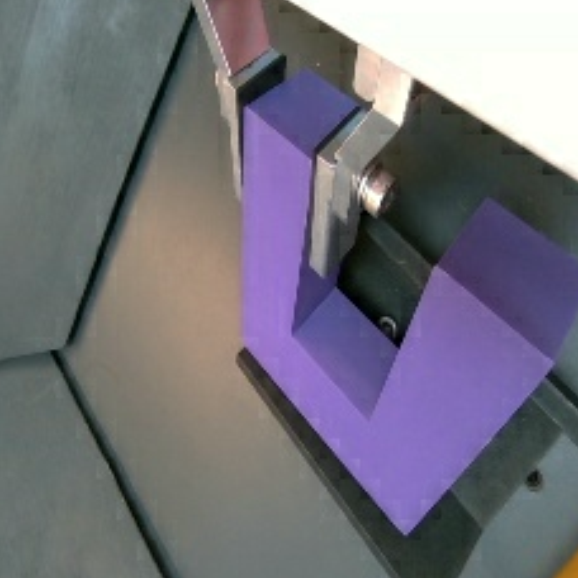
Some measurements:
<question>Find the distance between the surface at [444, 556] and the camera. I need it in cm. Round it.</question>
<answer>~17 cm.</answer>
<question>Which has more distance from the camera: the surface at [214, 247] or the surface at [330, 295]?</question>
<answer>The surface at [214, 247].</answer>
<question>Any idea how far the surface at [39, 262] is from the surface at [455, 308] (cm)? Round it.</question>
<answer>~30 cm.</answer>
<question>What's the depth of the surface at [216, 323] in this frame (cm)? Round it.</question>
<answer>~25 cm.</answer>
<question>Distance, the surface at [34, 417] to the surface at [214, 247] (cm)? Round it.</question>
<answer>~19 cm.</answer>
<question>Tell me which of the surface at [34, 417] and the surface at [455, 308] sits nearer to the lens.</question>
<answer>The surface at [455, 308].</answer>
